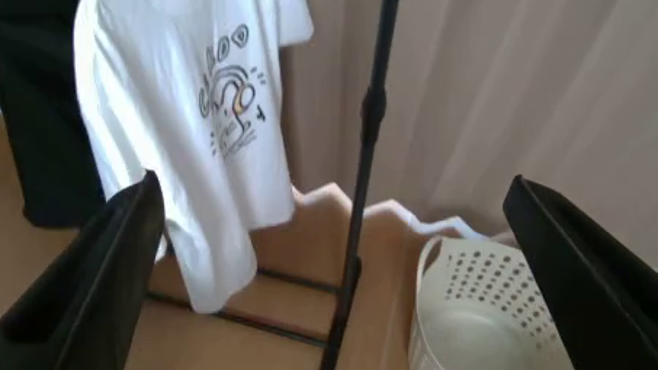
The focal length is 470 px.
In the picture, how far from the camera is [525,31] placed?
35.39 inches

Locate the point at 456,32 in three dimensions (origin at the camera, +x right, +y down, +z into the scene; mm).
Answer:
(246, -294, 945)

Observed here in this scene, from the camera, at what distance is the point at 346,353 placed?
1.20m

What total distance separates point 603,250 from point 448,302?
1233 millimetres

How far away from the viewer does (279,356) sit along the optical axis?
1.18 metres

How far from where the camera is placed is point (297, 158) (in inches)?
54.85

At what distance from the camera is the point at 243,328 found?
122.0cm

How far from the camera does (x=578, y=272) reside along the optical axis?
0.314ft

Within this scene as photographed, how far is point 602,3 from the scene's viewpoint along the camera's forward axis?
2.678ft

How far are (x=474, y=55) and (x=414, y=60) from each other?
0.392 ft

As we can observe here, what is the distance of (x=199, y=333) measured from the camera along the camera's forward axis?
120.4 centimetres

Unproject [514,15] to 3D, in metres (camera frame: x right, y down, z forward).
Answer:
(0.332, -0.303, 0.879)

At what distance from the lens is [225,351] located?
1179 mm

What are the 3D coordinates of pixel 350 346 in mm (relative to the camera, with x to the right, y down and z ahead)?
(57, 423, 1214)
